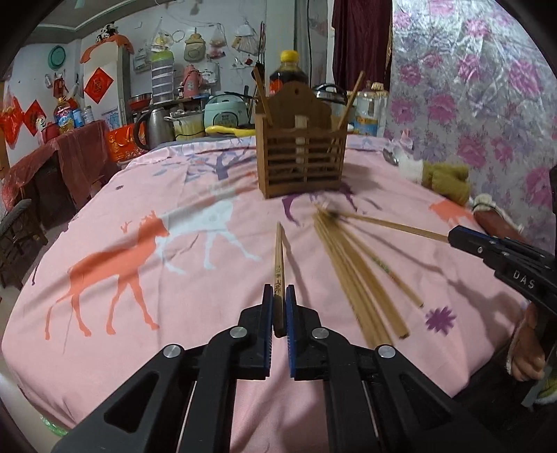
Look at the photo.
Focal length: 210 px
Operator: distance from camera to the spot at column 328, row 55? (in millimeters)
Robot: 1066 mm
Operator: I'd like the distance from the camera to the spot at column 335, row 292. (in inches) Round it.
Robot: 8 in
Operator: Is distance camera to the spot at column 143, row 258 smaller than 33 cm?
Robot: Yep
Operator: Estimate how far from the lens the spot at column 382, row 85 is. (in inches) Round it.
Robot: 25 in
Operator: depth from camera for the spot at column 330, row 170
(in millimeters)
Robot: 358 mm
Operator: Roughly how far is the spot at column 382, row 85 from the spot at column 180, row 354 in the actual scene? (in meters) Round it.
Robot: 0.98 m
